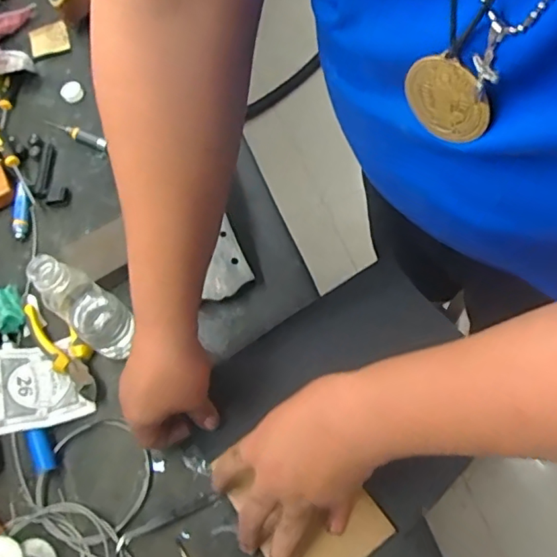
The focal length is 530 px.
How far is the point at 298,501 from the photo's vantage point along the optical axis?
0.410m

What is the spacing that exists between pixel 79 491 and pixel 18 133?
53.4 centimetres

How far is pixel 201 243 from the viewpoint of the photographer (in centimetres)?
41.9

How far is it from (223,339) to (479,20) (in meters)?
0.441

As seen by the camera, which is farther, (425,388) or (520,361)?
(425,388)

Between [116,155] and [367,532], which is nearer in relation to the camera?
[116,155]

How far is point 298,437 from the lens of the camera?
0.415 metres

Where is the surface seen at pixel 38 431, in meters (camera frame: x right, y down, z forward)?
(-0.246, 0.156, 0.537)

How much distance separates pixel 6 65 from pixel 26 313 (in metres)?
0.450

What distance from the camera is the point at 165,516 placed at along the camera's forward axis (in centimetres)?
49.4

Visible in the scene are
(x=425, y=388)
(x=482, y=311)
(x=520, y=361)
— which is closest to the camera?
(x=520, y=361)

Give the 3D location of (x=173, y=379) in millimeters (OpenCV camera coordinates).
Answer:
(-89, 86, 446)

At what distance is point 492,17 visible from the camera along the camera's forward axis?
0.196 metres

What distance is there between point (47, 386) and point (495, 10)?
1.800 ft

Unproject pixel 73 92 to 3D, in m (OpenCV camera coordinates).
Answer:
(-0.315, -0.286, 0.807)

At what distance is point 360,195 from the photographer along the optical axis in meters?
1.535

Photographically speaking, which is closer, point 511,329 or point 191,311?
point 511,329

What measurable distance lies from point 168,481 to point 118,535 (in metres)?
0.063

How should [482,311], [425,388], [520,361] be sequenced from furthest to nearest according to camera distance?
[482,311], [425,388], [520,361]

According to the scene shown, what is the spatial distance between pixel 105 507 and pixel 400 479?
28.2 centimetres

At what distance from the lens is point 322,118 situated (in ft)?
4.981

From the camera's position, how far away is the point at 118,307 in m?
0.542

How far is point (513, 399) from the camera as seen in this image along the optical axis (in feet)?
0.932
